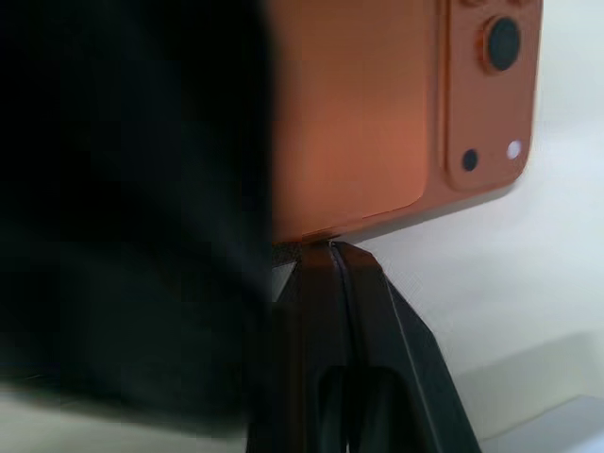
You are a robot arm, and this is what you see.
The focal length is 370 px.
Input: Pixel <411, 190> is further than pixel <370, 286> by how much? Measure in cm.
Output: Roughly 3.0 cm
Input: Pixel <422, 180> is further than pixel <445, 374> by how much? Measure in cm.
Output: Roughly 4.3 cm
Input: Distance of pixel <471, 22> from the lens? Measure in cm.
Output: Roughly 9.7 cm
